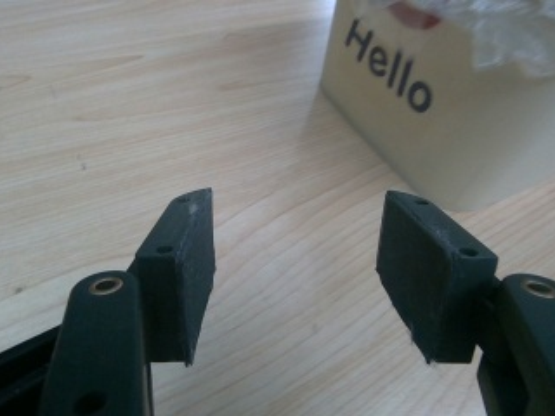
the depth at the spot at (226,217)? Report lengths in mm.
185
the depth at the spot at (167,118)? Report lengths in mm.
222
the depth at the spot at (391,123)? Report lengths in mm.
209
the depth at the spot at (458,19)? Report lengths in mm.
140
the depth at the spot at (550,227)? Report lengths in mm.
211
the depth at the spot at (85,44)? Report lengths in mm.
257
